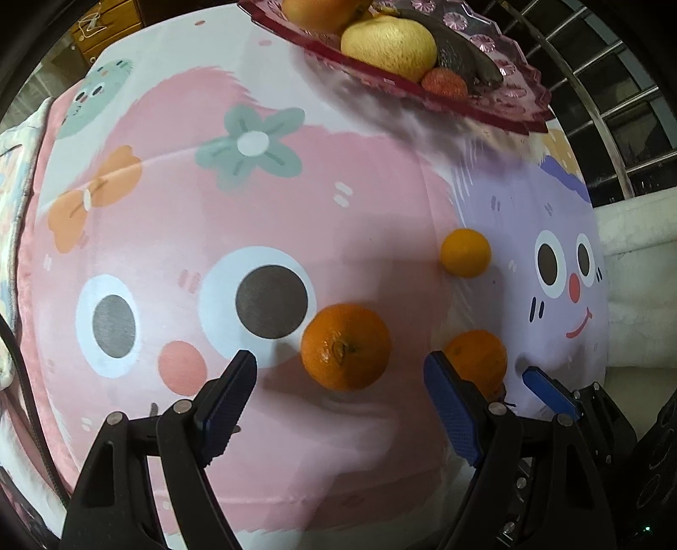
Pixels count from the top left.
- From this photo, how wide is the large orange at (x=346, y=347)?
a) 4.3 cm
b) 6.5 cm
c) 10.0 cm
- a) 4.3 cm
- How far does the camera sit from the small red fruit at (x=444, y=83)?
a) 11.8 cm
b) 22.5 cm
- a) 11.8 cm
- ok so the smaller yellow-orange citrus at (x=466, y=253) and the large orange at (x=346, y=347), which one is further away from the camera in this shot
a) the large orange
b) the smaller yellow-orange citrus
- b) the smaller yellow-orange citrus
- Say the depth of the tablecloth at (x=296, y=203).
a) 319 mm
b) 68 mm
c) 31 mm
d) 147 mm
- d) 147 mm
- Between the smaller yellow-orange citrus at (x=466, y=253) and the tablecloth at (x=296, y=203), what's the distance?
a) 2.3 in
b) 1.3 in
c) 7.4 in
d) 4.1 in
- d) 4.1 in
